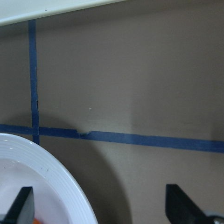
How far should I advance the hand so its fingertips are level with the plate at pixel 71,191? Give it in cm. Tell me briefly. -> 3.8 cm along the approach axis.
Does the direction the gripper faces take it within 5 cm of the plate at pixel 71,191? -> Yep.
